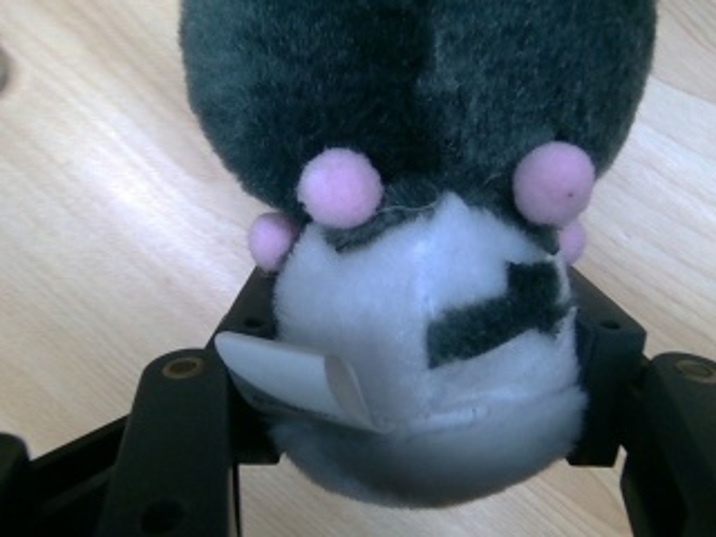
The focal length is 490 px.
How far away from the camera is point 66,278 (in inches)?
7.10

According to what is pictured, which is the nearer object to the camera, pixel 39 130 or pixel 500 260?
pixel 500 260

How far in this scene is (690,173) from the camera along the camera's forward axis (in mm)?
156

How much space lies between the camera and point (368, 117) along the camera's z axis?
6.5 cm

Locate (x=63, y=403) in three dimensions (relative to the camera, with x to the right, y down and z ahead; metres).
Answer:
(-0.111, 0.051, 0.184)

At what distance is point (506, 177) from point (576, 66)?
0.055 ft

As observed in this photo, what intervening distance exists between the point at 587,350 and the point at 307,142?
5.4cm

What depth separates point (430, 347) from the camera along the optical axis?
6.6 cm

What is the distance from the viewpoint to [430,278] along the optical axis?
66 mm

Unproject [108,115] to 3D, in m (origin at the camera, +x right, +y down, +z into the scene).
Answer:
(-0.089, -0.055, 0.174)

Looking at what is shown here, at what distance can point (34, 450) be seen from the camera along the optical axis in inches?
7.35

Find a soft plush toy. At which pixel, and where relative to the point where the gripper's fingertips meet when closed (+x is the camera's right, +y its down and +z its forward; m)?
[421, 224], offset (-0.002, -0.012, -0.045)

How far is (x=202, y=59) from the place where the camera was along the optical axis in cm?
7.1

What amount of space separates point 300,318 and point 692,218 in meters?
0.146

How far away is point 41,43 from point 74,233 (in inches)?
2.69

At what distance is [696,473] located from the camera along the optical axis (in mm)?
53

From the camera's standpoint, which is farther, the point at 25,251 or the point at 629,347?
the point at 25,251

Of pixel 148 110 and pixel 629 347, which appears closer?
pixel 629 347

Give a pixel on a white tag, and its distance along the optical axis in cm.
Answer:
[287, 374], 6.9 cm
